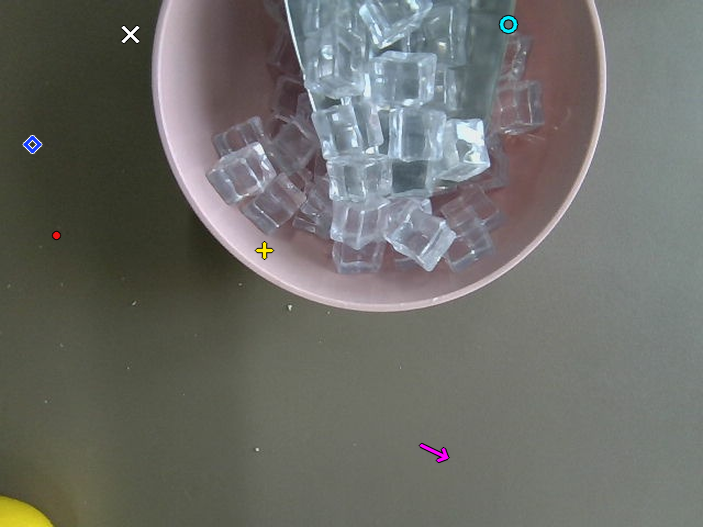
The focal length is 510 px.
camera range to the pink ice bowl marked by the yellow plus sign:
251 millimetres
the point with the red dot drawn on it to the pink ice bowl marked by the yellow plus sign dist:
156 millimetres
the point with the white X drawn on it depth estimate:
304 millimetres
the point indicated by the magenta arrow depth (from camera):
350 millimetres
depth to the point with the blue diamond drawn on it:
308 millimetres
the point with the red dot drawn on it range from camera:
316 millimetres
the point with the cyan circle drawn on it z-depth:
218 millimetres
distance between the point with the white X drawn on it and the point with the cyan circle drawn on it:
221 millimetres
